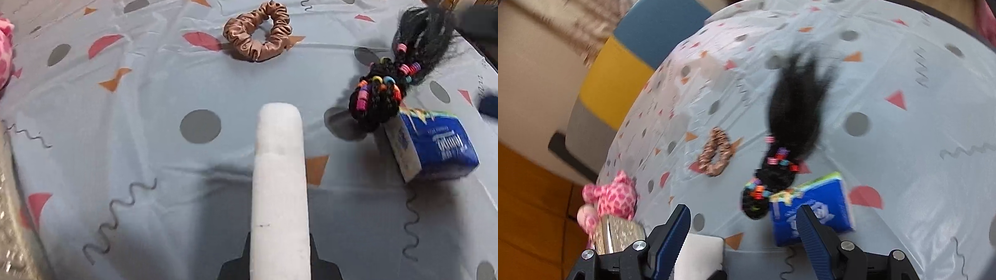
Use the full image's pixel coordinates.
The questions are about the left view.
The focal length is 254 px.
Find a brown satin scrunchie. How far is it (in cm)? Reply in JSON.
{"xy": [259, 31], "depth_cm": 21.5}
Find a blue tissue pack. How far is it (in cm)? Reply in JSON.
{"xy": [433, 150], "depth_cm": 15.1}
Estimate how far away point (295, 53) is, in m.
0.210
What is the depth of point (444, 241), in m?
0.151
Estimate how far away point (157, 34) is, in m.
0.188
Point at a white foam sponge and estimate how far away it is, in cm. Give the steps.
Location: (279, 216)
Endpoints: (250, 241), (310, 241)
Size in the image = 310 - 250 = 60 px
Real size ~ 1.8 cm
Depth = focal length * real size / size in the image = 254 * 1.8 / 60 = 7.6 cm
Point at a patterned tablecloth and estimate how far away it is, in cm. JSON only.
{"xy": [136, 134], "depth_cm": 14.6}
